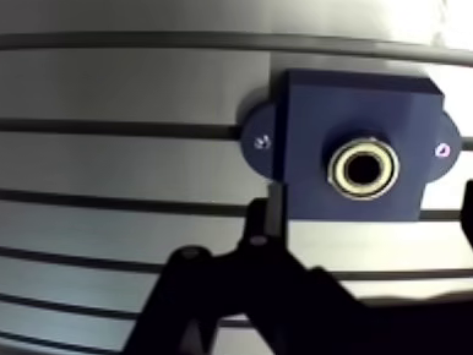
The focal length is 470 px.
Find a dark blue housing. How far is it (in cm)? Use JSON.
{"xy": [360, 108], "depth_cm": 21.8}
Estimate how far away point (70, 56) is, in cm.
22.4
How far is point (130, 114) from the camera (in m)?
0.24
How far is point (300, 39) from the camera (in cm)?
23.2
